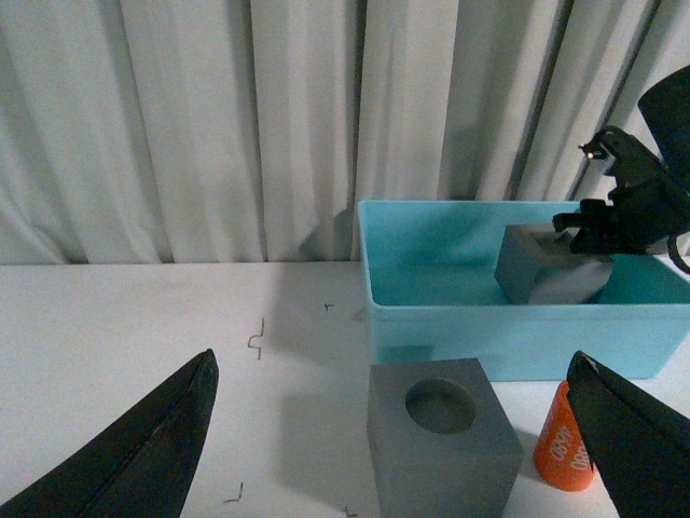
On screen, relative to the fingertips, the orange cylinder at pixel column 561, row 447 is lower.
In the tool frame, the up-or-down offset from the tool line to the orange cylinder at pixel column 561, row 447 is 209 mm down.
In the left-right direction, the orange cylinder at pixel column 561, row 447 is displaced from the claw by 154 mm to the right.
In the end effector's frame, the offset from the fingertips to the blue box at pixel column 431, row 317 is 68 mm to the right, 158 mm down and 225 mm forward.
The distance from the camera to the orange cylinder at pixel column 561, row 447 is 321 mm.
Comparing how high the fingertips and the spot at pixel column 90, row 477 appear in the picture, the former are higher.
